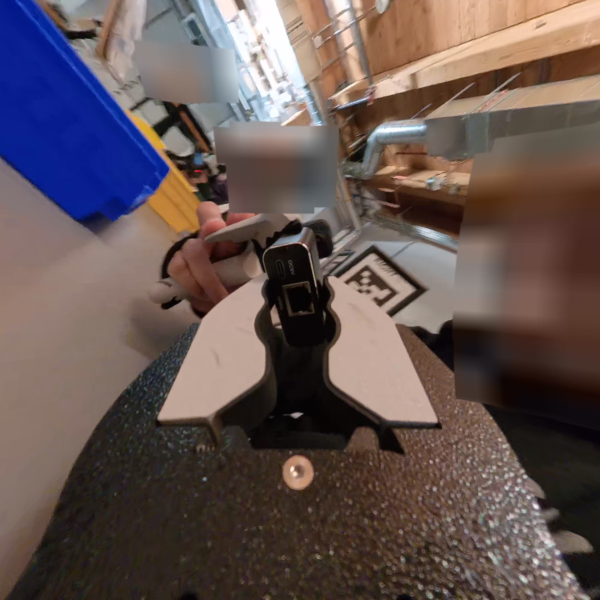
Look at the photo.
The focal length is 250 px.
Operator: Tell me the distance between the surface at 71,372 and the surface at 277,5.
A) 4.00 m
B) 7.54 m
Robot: A
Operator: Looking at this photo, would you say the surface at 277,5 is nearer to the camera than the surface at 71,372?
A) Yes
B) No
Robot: B
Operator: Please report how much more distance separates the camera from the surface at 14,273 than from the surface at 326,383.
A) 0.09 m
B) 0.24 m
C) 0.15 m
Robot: A
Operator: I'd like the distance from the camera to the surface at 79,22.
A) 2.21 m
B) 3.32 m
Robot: B
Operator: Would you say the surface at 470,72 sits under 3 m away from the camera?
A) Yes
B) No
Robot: A
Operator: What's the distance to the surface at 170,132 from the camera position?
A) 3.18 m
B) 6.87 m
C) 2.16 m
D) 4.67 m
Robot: D
